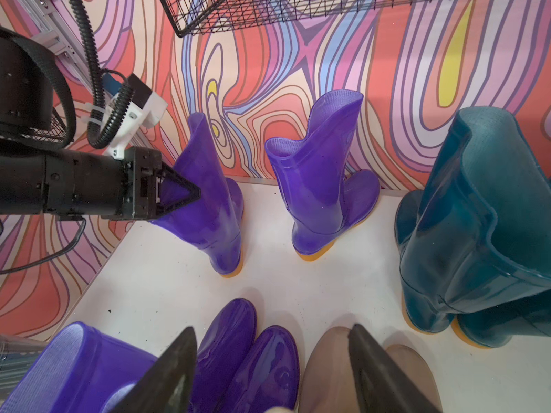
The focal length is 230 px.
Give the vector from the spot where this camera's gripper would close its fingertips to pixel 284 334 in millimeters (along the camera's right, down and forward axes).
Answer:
(15, 140, 275)

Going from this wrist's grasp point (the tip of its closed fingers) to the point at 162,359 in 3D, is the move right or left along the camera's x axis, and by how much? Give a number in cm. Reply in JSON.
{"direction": "left", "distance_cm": 3.7}

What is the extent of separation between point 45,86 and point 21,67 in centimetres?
1.6

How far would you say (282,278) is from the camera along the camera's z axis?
462 millimetres

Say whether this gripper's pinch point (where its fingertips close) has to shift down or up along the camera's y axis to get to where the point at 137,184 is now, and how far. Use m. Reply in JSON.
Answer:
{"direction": "up", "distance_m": 0.071}

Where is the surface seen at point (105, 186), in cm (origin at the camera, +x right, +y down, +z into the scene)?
(-16.4, -1.8, 22.4)

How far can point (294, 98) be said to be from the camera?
473 millimetres

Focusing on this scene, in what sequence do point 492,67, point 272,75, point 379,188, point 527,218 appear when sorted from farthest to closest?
point 379,188 → point 272,75 → point 492,67 → point 527,218

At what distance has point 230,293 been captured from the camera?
466 millimetres

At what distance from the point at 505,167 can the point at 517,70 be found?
272mm

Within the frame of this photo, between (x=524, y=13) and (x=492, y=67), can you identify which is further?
(x=492, y=67)

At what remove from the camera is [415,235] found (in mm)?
290

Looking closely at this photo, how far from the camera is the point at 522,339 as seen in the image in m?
0.334

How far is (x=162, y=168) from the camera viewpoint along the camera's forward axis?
0.888ft

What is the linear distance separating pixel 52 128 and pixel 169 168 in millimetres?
106

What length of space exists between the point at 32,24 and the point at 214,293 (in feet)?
2.049

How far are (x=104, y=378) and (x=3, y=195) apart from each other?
0.153 m

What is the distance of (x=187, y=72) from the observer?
0.504 m

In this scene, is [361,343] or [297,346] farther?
[297,346]

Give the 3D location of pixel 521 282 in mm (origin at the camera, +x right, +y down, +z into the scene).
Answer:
(168, 48, 158)

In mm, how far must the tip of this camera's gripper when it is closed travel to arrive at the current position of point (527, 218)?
194

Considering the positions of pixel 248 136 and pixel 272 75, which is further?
pixel 248 136

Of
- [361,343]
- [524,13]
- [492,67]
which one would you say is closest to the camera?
[361,343]

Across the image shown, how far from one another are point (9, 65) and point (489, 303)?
0.407 m

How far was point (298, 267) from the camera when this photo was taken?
469 mm

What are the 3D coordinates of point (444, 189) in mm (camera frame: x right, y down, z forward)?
(156, -15, 215)

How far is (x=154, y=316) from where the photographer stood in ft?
1.551
